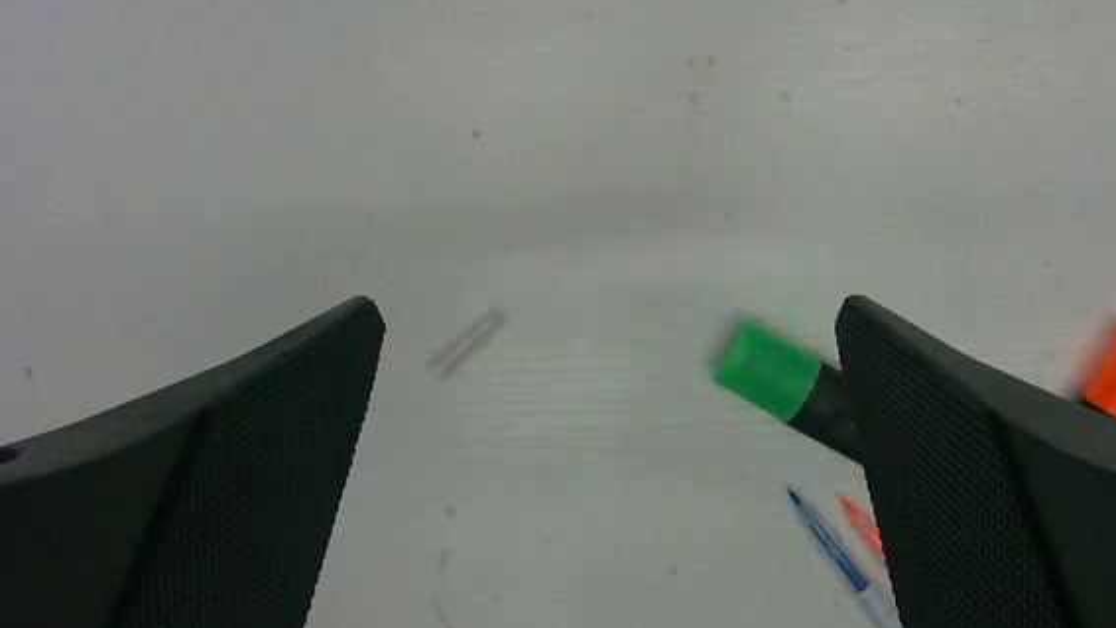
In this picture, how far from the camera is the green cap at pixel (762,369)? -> Maybe 27.9 cm.
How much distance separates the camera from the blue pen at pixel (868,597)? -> About 29.4 cm from the camera.
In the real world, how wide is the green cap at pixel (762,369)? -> Just about 3.3 cm.
